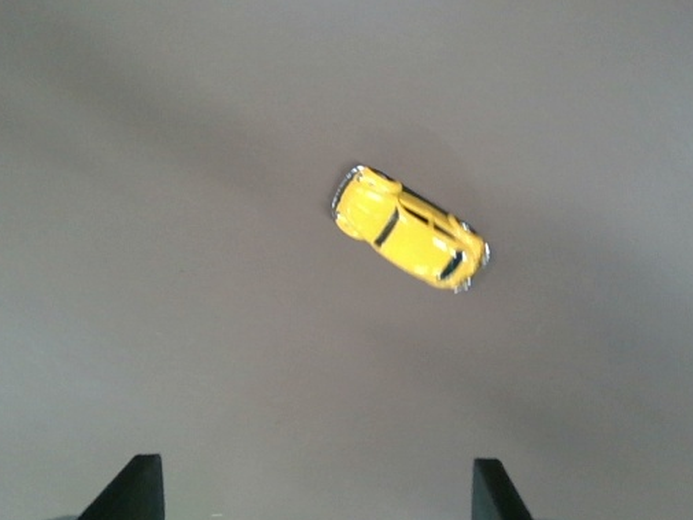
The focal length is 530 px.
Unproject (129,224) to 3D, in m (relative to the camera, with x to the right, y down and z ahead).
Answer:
(-0.167, -0.027, 0.413)

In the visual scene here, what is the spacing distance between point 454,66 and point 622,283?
0.617ft

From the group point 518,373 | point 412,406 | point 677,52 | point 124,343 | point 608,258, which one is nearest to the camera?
point 677,52

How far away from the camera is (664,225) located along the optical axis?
0.346 metres

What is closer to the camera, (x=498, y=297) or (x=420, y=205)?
(x=420, y=205)

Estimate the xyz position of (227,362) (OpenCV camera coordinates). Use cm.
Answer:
(-10.0, 8.6, 44.4)

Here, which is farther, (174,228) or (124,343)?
(124,343)

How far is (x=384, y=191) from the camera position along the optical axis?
0.353m

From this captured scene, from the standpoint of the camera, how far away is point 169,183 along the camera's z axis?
0.396 meters

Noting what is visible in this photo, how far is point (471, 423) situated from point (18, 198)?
0.402 metres

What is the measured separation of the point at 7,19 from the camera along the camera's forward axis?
1.223 ft

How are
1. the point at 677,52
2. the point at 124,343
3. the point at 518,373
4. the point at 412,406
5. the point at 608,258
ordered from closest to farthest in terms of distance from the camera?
1. the point at 677,52
2. the point at 608,258
3. the point at 518,373
4. the point at 412,406
5. the point at 124,343

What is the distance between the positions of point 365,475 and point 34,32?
1.399ft

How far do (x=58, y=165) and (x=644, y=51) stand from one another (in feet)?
1.343

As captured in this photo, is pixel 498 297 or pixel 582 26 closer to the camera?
pixel 582 26

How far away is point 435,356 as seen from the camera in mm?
408

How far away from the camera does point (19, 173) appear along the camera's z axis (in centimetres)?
41.3

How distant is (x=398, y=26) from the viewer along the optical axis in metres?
0.333

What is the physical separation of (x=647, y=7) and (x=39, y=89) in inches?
15.91

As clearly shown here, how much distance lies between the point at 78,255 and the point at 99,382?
0.398ft

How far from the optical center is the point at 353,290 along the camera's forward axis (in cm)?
40.2

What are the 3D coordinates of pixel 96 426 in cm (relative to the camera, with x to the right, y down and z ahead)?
(-23.4, 15.6, 49.5)

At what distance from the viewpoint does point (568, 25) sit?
0.317 meters
